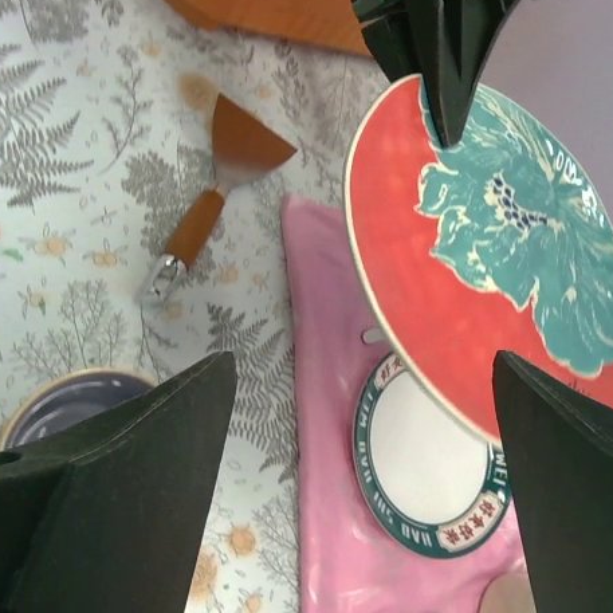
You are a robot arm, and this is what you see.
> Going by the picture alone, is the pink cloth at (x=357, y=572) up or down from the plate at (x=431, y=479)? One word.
Down
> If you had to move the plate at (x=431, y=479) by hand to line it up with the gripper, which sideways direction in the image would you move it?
Left
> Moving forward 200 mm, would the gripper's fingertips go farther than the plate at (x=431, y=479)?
Yes
